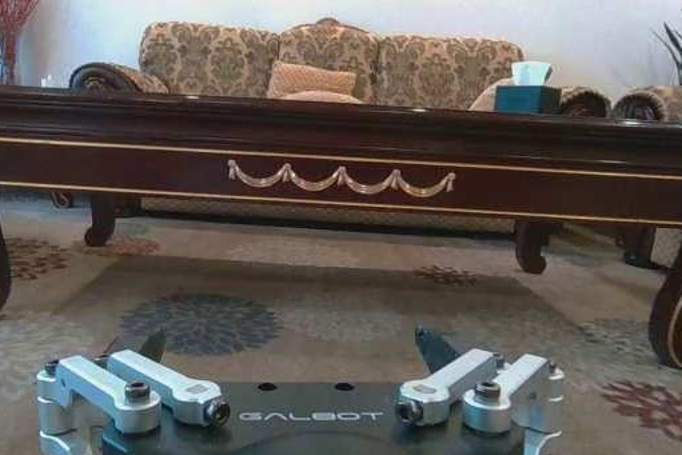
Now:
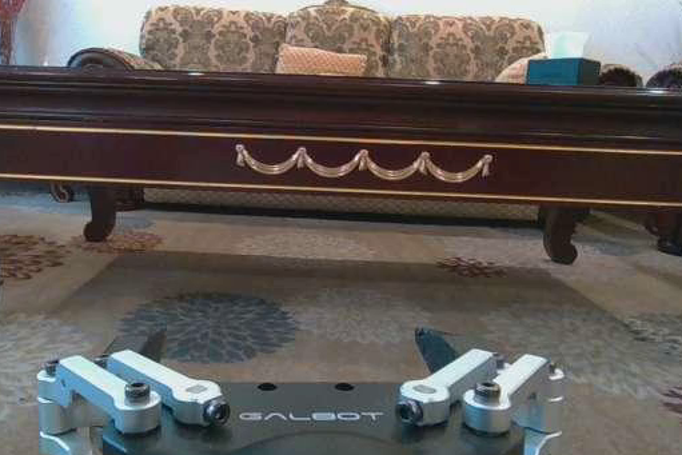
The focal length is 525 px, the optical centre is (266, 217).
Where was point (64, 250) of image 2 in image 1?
[67, 253]
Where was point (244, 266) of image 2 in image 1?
[235, 271]
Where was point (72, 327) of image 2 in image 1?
[76, 323]
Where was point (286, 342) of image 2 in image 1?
[271, 339]
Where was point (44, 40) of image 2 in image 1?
[47, 52]
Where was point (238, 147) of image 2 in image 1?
[230, 162]
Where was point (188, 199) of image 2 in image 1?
[183, 207]
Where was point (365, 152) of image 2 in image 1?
[342, 169]
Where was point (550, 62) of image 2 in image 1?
[516, 89]
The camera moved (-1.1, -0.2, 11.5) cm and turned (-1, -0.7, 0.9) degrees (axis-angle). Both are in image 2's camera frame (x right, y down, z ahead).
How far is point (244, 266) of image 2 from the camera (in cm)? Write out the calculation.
Match in image 1: (235, 271)
Lens distortion: small
Without the rotation = (235, 271) rotated by (1, 0.7, -0.9) degrees = (242, 262)
Disparity in y = 262 - 266 = -4 px, too small to triangulate
Depth ~ 153.3 cm
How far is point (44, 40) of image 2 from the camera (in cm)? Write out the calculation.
Match in image 1: (47, 52)
Lens distortion: small
Without the rotation = (47, 52) rotated by (1, 0.7, -0.9) degrees = (51, 46)
Disparity in x = 51 - 44 = 7 px, too small to triangulate
Depth ~ 303.4 cm
